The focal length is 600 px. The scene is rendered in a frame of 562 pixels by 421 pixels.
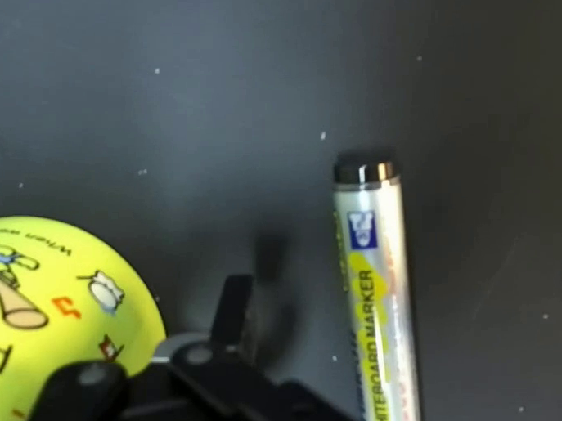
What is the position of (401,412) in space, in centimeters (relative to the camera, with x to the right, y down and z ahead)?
(3.5, 5.9, 17.2)

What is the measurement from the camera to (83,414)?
97 mm

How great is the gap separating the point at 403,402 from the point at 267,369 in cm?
4.4

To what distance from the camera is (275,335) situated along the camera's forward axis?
0.611 feet

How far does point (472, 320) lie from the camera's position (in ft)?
0.59

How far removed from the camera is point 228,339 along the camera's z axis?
126 millimetres

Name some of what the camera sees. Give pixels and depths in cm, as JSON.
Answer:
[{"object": "slim silver whiteboard marker", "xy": [381, 282], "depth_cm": 16.3}]

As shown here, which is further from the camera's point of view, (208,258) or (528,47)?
(208,258)

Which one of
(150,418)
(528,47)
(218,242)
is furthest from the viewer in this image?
(218,242)

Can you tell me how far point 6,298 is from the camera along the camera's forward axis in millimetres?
135

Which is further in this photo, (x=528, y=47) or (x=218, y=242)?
(x=218, y=242)

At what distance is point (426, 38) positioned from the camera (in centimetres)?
16.3

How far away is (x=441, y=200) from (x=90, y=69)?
10.7 cm

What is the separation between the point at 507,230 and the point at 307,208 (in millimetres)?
59

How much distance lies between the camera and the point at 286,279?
0.18 m

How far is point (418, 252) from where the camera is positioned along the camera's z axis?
176 mm

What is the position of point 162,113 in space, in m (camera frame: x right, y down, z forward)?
(-0.034, -0.028, 0.174)

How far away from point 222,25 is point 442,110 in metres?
0.07
